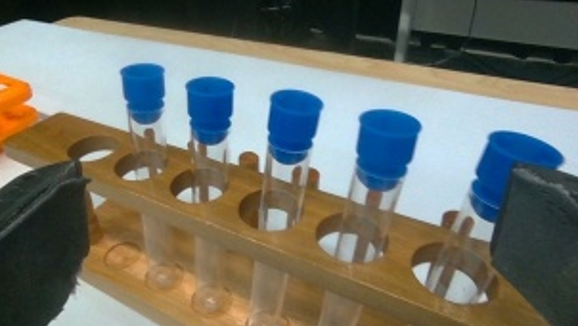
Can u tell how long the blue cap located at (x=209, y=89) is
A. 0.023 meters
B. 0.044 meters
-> A. 0.023 meters
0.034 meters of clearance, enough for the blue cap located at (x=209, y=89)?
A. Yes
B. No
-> A. Yes
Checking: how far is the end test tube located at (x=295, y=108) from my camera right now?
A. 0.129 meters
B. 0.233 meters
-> A. 0.129 meters
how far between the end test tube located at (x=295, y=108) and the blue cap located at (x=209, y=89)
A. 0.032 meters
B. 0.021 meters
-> A. 0.032 meters
